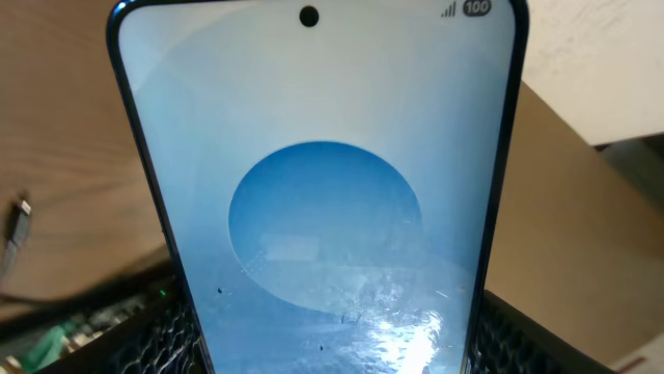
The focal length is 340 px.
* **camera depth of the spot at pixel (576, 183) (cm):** 81.2
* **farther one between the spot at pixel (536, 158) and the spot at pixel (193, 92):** spot at pixel (536, 158)
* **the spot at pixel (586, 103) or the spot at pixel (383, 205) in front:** spot at pixel (383, 205)
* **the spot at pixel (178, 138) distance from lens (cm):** 7.2
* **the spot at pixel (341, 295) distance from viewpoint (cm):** 8.8
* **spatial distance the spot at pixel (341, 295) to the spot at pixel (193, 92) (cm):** 6.0
